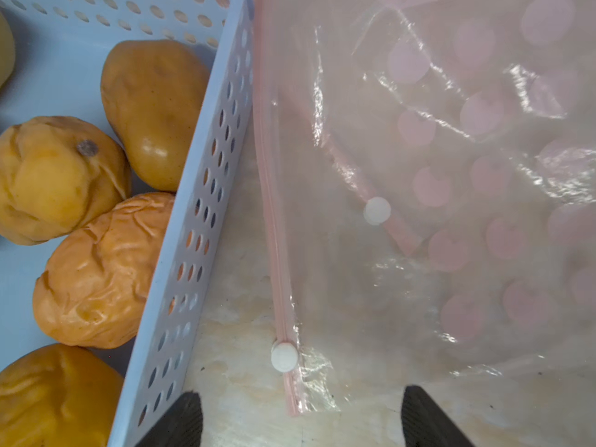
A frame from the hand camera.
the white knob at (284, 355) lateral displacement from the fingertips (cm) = 1.2 to the left
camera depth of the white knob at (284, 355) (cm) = 18.8
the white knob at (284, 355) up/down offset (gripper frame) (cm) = 5.9 down
